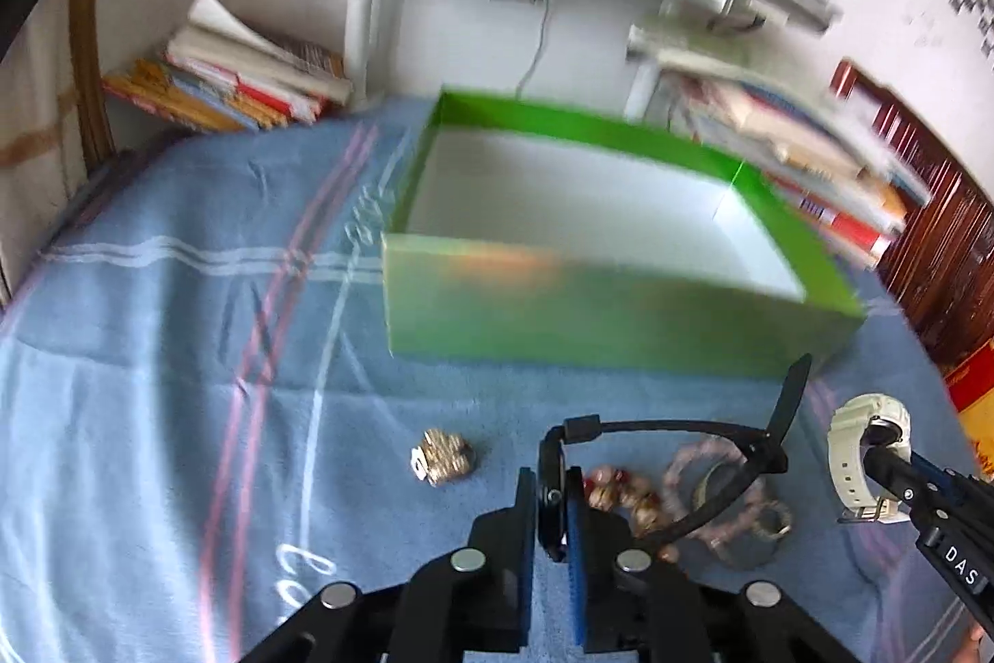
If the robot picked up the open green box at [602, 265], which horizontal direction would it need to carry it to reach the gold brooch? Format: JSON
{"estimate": "left"}
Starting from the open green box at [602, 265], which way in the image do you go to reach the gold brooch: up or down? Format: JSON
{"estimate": "down"}
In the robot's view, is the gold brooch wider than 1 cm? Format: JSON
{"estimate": true}
